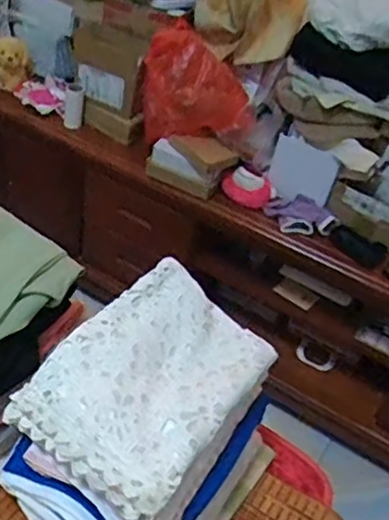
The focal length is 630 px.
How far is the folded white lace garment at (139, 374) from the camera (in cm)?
78.3
